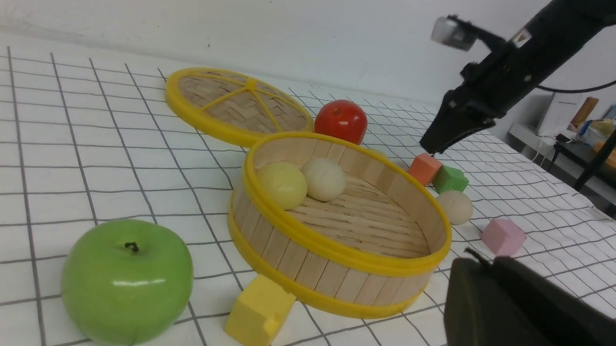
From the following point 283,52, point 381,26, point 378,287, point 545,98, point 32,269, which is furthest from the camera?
point 545,98

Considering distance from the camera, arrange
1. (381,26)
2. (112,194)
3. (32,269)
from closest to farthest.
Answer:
1. (32,269)
2. (112,194)
3. (381,26)

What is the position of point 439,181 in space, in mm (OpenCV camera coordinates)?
(199, 13, 679)

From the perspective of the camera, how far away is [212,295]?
1.163 ft

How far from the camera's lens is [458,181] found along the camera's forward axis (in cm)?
66.3

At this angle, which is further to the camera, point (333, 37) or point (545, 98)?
point (545, 98)

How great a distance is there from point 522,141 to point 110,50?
1.24 meters

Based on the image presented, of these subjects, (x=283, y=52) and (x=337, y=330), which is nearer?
(x=337, y=330)

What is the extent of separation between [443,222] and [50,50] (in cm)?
54.0

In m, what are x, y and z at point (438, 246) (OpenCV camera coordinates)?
(0.126, 0.072, 0.435)

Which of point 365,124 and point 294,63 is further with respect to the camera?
point 294,63

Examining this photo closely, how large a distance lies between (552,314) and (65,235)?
0.35 meters

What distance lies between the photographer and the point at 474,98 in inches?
19.76

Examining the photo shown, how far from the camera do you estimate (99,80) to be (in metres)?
0.58

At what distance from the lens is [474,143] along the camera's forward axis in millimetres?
979

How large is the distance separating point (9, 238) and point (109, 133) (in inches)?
7.19

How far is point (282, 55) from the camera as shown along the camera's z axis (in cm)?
83.1

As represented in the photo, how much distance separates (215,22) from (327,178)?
1.296 feet

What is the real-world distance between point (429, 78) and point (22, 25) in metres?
0.82

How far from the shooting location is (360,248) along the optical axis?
428 millimetres

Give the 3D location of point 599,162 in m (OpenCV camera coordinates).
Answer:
(0.757, -0.028, 1.168)

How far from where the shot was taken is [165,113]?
57.0cm

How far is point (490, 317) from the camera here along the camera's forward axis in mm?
89
